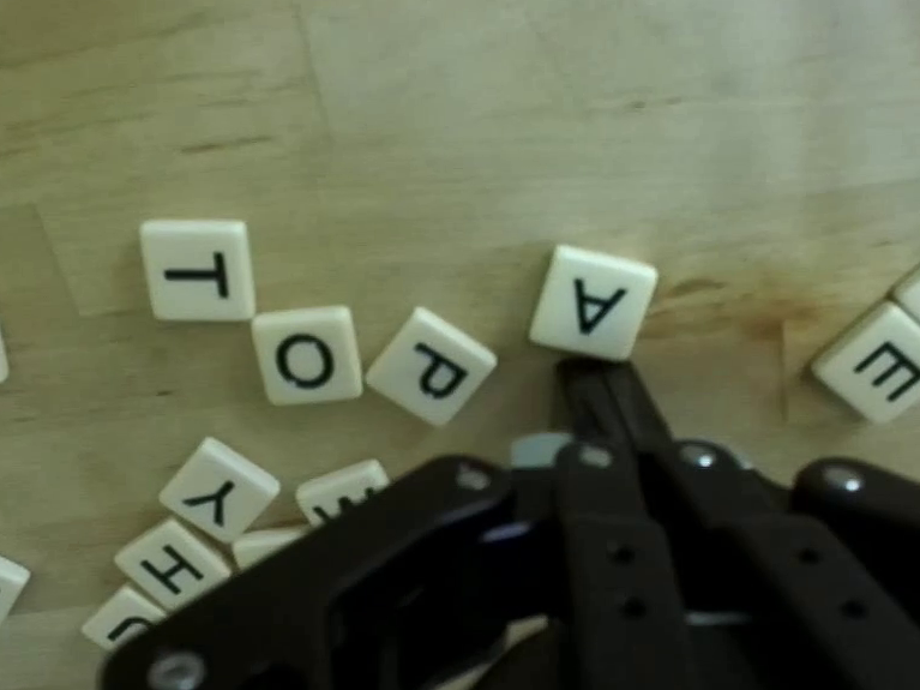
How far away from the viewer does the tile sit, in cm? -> It's about 16.0 centimetres away.
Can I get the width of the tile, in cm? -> Just about 2.0 centimetres.
